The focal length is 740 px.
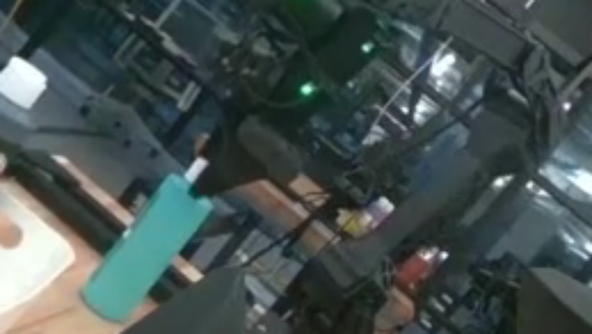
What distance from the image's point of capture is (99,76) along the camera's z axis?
4378mm

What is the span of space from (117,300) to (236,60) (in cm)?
24.0

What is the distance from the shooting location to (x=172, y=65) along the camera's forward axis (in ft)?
14.313

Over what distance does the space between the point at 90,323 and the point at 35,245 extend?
13.6 centimetres

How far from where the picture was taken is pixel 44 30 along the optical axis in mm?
4355

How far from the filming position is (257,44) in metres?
0.613

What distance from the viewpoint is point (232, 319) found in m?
0.089

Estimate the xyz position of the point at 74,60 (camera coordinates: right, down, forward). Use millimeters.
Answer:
(-1288, -618, 4382)

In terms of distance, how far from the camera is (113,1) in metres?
4.255

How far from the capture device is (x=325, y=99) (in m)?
0.637

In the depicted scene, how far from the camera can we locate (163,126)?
14.405 feet

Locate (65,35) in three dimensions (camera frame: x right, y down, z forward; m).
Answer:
(-1.341, -0.765, 4.382)

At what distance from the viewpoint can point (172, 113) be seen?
4.383 meters

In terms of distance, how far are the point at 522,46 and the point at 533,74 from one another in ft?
0.114

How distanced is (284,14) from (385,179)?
4.950 feet

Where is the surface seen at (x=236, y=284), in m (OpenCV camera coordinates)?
(-0.008, 0.015, 0.097)

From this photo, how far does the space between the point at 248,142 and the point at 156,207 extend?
0.110 metres
